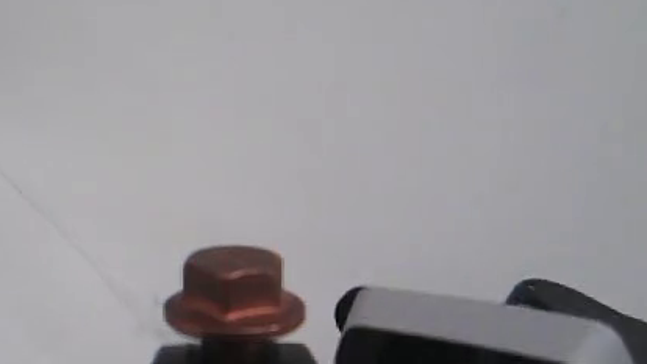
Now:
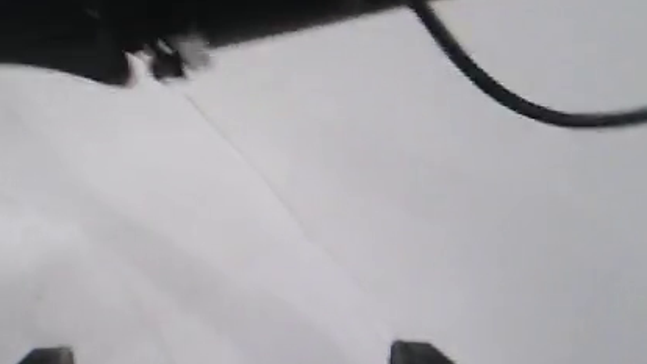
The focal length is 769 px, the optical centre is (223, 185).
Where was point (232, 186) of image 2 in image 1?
[43, 259]
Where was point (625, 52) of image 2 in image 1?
[399, 123]
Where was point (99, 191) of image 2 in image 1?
out of view
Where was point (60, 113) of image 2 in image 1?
out of view
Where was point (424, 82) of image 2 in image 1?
[227, 151]
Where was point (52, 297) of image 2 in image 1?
out of view
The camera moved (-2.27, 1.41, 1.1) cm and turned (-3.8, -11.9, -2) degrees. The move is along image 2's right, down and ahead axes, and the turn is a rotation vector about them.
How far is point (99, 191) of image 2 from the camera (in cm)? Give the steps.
In image 1: out of view, so can't triangulate
Estimated depth ~ 52.8 cm
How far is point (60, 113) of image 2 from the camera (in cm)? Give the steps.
In image 1: out of view, so can't triangulate
Estimated depth ~ 56.2 cm
